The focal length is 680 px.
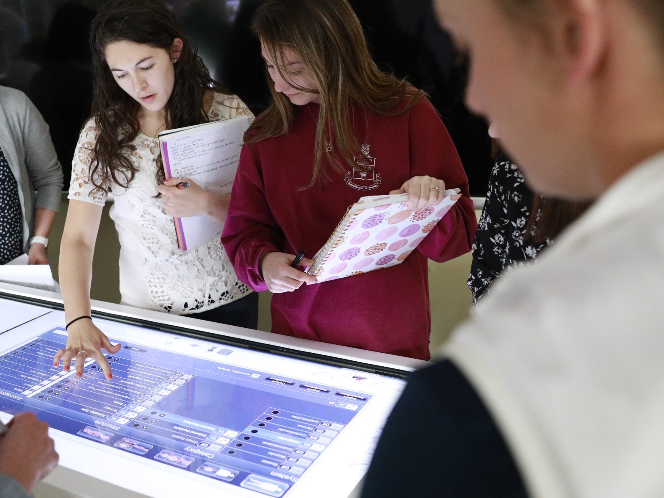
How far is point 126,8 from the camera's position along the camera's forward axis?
149 centimetres

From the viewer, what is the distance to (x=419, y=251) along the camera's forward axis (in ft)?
5.13

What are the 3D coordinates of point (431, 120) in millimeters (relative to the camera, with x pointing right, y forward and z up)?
(204, 1462, 267)

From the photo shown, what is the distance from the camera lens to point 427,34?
92.3 inches

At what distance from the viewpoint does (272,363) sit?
1212mm

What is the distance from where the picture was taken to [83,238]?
1479 mm

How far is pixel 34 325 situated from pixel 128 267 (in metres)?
0.32

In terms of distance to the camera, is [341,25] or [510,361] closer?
[510,361]

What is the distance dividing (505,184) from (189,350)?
0.68 meters

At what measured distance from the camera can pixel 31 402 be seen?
1103 mm

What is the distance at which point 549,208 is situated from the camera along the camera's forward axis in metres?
0.90

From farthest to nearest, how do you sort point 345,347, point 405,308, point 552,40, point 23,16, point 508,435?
point 23,16 → point 405,308 → point 345,347 → point 552,40 → point 508,435

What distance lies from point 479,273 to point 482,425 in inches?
44.6

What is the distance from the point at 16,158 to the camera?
204 centimetres

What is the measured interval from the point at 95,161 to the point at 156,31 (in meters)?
0.32

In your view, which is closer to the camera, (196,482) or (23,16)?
(196,482)

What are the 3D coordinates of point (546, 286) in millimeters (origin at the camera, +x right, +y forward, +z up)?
(100, 332, -18)

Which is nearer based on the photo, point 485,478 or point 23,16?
point 485,478

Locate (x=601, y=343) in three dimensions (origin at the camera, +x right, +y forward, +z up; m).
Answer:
(0.12, 0.32, -0.04)

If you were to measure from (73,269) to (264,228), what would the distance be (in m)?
0.42

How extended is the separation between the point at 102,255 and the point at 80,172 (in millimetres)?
1605

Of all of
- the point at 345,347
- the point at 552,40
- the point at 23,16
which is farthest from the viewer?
the point at 23,16

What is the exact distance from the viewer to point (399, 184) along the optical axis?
145 cm
